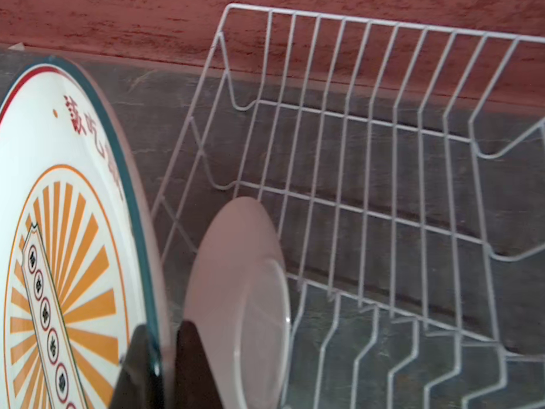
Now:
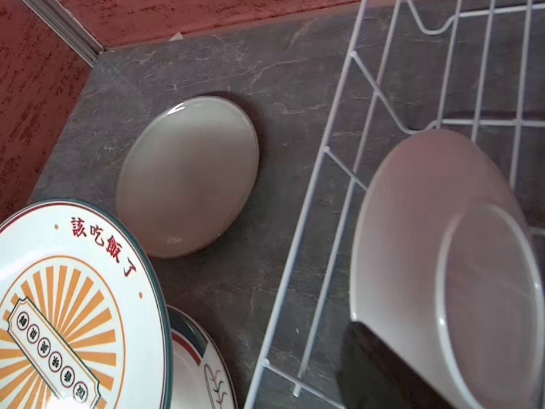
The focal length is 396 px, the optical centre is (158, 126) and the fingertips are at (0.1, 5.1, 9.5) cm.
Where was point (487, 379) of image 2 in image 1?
[255, 394]
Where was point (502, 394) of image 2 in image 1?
[262, 404]
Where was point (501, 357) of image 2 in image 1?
[264, 375]
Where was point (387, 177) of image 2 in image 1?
[217, 236]
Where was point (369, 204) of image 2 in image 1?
[203, 258]
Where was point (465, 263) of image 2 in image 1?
[252, 304]
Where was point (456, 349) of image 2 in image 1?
[242, 373]
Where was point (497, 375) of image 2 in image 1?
[261, 389]
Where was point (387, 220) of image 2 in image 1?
[213, 272]
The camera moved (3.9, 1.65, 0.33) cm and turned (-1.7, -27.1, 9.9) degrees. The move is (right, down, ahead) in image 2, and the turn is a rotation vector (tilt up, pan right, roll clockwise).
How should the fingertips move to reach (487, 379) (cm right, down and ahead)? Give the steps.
Match in image 1: (255, 394)
Lens distortion: small, but non-square pixels can throw off triangulation
Depth ≈ 19.9 cm
Right of the camera ≈ 16.6 cm
Down from the camera ≈ 11.9 cm
From the fingertips = (right, down, depth) - fingertips = (16.6, 11.9, 19.9) - (0.1, 5.1, 9.5) = (16.5, 6.8, 10.4) cm
Between the fingers? no
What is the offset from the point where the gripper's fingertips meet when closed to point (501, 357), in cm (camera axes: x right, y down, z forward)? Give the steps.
Match in image 1: (264, 375)
Lens distortion: small
With the camera's turn undone = (264, 375) rotated by (1.7, 27.1, -9.9) degrees = (571, 391)
Parallax in x = 571 - 501 = 70 px
Pixels from centre = 571 - 158 = 413 px
Depth = (focal length * move right - pixels from centre * move ahead) / parallax = (396 * 3.9 - 413 * 0.33) / 70 = (1544.4 - 136.29) / 70 = 1408.11 / 70 = 20.1 cm
Right of the camera ≈ 17.5 cm
Down from the camera ≈ 11.0 cm
From the fingertips = (right, down, depth) - fingertips = (17.5, 11.0, 20.1) - (0.1, 5.1, 9.5) = (17.4, 5.9, 10.6) cm
Between the fingers? no
